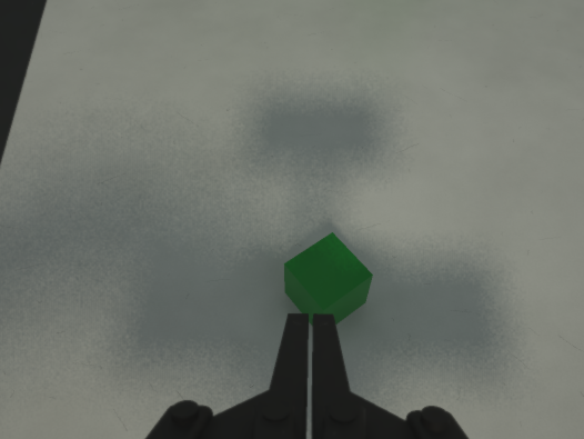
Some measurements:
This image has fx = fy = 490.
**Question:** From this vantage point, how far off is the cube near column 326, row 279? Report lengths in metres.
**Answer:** 0.193 metres.

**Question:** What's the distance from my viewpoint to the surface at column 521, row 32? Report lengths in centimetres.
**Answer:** 32.7 centimetres.

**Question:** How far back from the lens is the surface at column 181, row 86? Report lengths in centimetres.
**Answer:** 29.6 centimetres.

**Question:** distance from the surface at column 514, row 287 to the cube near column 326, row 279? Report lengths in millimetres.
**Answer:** 89 millimetres.

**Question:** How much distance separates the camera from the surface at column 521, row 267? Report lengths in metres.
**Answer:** 0.224 metres.

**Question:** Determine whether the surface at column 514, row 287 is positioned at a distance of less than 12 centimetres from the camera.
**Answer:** No.

